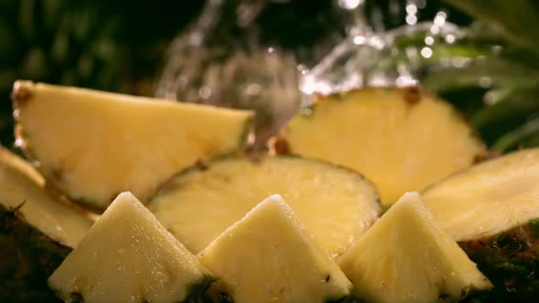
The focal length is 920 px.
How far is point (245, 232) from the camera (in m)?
0.332
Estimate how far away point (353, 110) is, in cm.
45.6
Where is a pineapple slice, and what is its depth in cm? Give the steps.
Location: (117, 138)
Opposite edges: (16, 134), (243, 141)
Size in pixels = √((243 − 16)² + (141 − 134)²) = 227 px
Actual size ≈ 10.5 cm
Depth = focal length × actual size ÷ size in pixels = 920 × 10.5 ÷ 227 = 42.6 cm
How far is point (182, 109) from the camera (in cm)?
43.9
